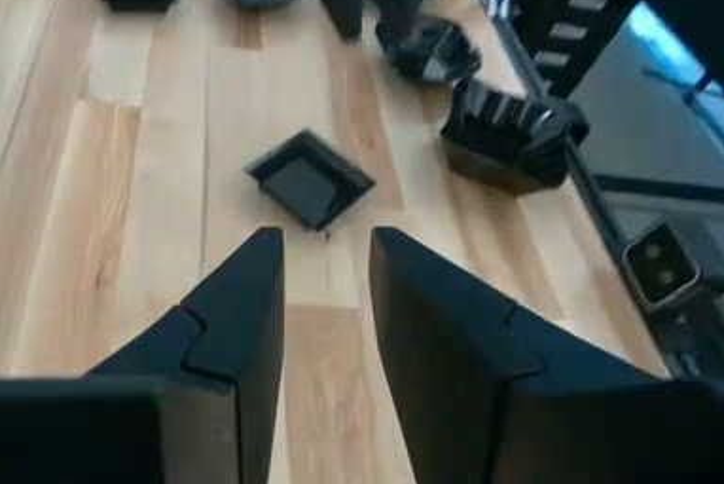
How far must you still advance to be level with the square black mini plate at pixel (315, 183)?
272 mm
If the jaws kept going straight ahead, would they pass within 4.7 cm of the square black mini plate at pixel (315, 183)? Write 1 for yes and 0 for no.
0
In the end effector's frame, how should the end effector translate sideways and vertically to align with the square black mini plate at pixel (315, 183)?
right 15 mm; down 99 mm
